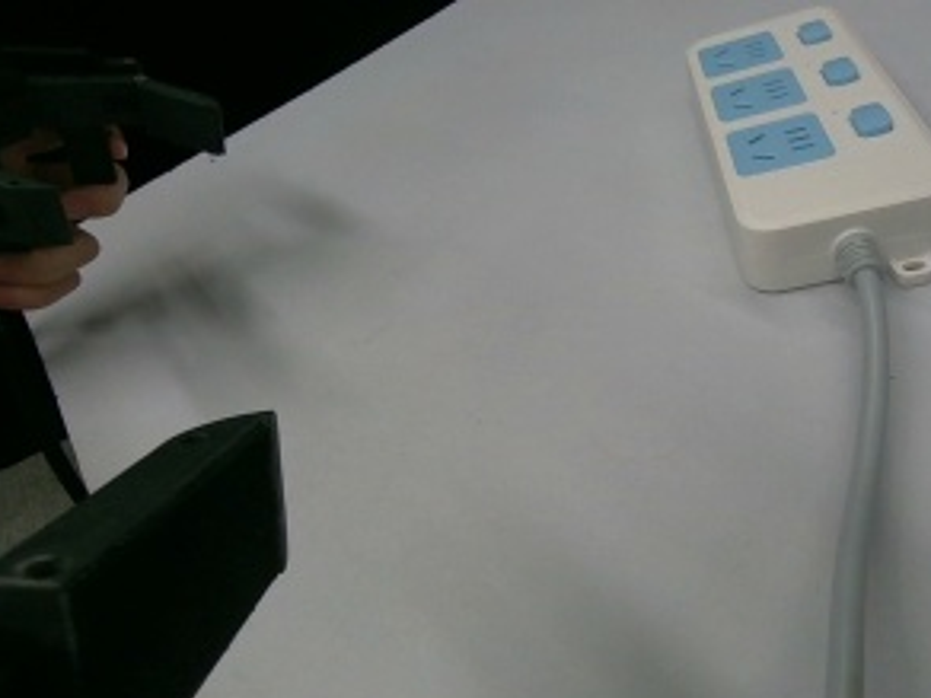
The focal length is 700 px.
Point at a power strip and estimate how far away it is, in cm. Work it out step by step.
Position in the image: (821, 148)
Endpoints: (725, 183), (928, 129)
Size in the image = √((928 − 725)² + (183 − 129)²) = 210 px
Real size ≈ 7.0 cm
Depth = focal length × real size / size in the image = 700 × 7.0 / 210 = 23.3 cm
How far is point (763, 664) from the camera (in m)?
0.163
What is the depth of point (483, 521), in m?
0.217
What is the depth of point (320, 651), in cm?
20.4
